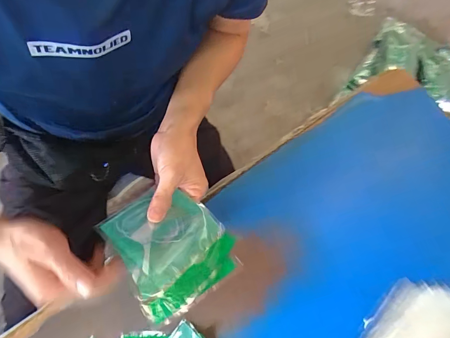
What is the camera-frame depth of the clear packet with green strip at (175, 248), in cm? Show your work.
Opposite edges: (137, 198), (202, 294)
Actual size across the view ≈ 13.4 cm
Size in the image = √((202 - 137)² + (294 - 198)²) = 116 px
Focal length ≈ 290 px
Distance = focal length · actual size / size in the image = 290 · 13.4 / 116 = 33.5 cm
